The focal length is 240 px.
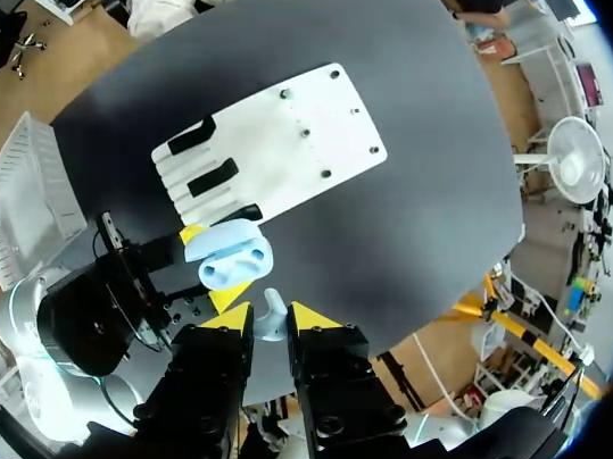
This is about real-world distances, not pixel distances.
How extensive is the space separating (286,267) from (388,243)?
161 millimetres

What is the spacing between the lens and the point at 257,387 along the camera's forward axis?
37.5 cm

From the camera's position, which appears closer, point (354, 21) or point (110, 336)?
point (110, 336)

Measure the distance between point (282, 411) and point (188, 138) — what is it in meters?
1.284

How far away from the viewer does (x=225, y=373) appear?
6.8 cm

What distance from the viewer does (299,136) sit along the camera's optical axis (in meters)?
0.299

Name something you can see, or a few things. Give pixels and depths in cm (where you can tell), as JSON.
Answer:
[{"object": "case", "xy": [230, 252], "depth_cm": 13.0}, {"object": "small light blue earbud", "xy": [272, 303]}]

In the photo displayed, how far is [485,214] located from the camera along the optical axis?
1.298 ft

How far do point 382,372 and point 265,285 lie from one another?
1.285m

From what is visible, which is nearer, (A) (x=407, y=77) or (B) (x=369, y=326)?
(A) (x=407, y=77)

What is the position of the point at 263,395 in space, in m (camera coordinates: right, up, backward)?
(-0.074, -0.327, -0.382)

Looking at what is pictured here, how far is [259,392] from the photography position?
14.91 inches

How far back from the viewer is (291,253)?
0.334 m

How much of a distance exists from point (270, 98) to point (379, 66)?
18.6 cm

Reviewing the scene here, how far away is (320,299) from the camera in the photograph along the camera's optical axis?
14.05 inches

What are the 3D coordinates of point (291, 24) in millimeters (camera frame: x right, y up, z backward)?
(-12, 311, -267)

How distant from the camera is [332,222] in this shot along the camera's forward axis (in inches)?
13.21

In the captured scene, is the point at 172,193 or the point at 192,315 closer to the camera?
the point at 192,315
